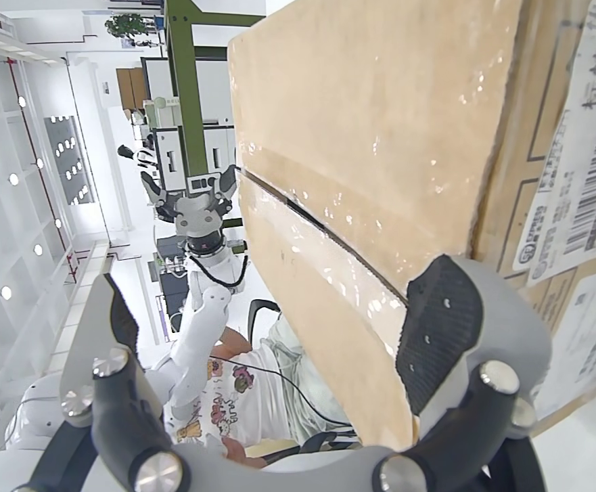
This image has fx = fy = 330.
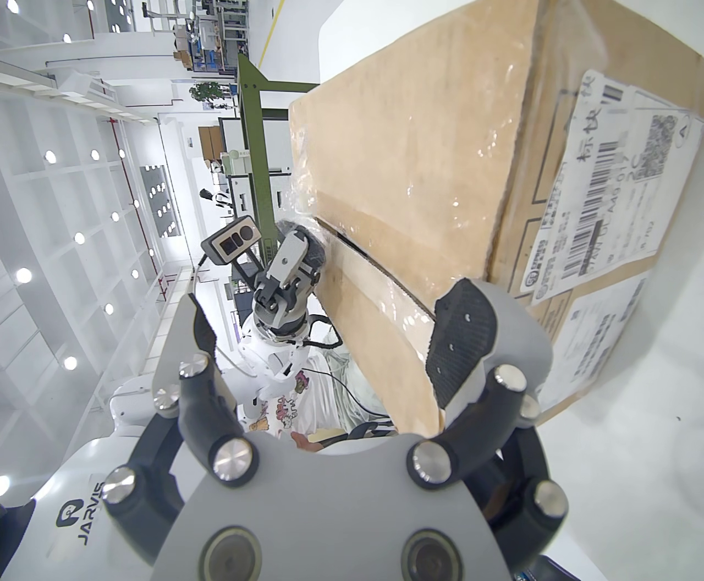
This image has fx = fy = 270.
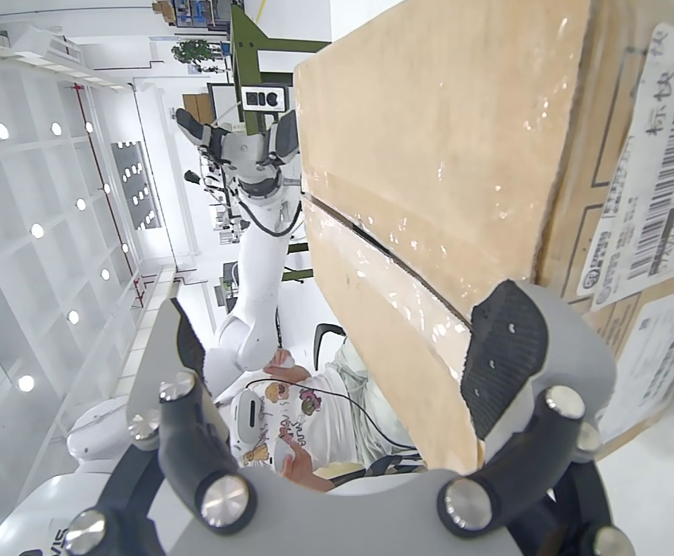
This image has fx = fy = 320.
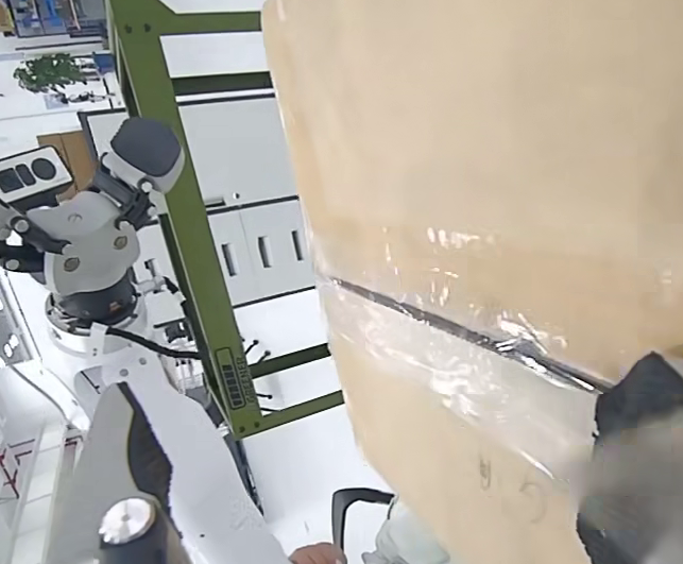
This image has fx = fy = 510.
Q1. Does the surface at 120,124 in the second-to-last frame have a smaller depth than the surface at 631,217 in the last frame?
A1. no

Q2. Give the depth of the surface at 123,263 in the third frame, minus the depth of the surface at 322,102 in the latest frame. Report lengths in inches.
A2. 253.7in

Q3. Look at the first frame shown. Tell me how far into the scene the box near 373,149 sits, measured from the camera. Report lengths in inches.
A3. around 5.0in

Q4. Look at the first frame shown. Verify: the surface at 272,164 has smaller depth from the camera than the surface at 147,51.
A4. yes

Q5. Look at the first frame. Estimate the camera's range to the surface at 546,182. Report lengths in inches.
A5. around 3.8in

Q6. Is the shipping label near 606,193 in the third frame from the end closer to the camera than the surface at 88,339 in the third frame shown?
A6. yes

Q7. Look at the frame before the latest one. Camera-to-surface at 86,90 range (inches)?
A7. around 245.9in

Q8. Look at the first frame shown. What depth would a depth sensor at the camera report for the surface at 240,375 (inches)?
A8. around 35.0in

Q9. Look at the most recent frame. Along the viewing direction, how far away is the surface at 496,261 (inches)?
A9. around 5.0in

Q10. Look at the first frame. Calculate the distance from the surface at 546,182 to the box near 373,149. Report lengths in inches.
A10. around 2.3in

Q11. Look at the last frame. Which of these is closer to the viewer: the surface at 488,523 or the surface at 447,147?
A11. the surface at 447,147

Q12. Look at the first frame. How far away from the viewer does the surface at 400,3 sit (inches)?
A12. around 4.0in

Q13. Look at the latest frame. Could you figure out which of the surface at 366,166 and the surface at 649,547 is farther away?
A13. the surface at 366,166

